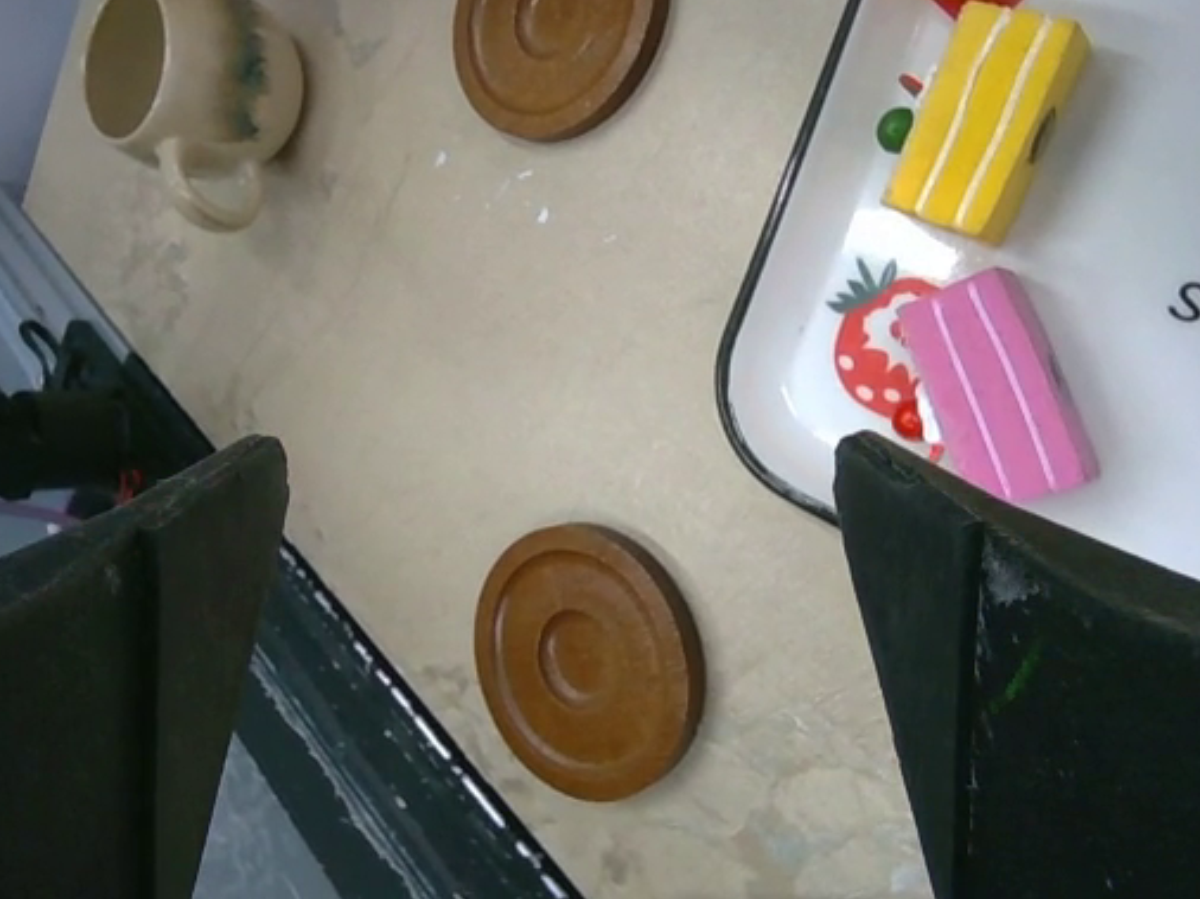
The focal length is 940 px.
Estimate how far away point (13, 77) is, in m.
0.72
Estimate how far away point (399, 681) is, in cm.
45.4
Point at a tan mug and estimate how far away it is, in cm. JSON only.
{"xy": [188, 69], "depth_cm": 44.7}
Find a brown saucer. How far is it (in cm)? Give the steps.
Pixel: (589, 655)
Edge pixels: (534, 532), (644, 789)
Size in the image = √((644 − 534)² + (789 − 532)²) = 280 px
Physical size ≈ 10.8 cm
Distance = focal length × physical size / size in the image = 940 × 10.8 / 280 = 36.3 cm
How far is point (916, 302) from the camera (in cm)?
28.0
